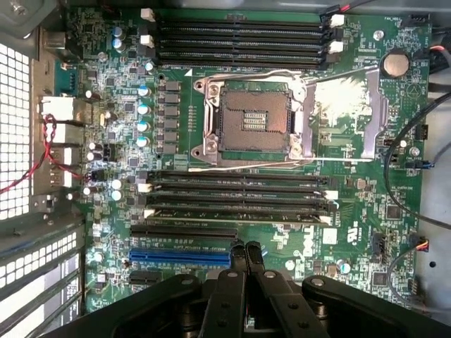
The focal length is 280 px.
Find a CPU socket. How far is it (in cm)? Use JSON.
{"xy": [254, 127], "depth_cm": 22.8}
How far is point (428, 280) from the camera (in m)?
0.23
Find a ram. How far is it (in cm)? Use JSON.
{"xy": [237, 216], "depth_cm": 23.1}
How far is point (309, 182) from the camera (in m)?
0.23
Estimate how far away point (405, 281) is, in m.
0.23
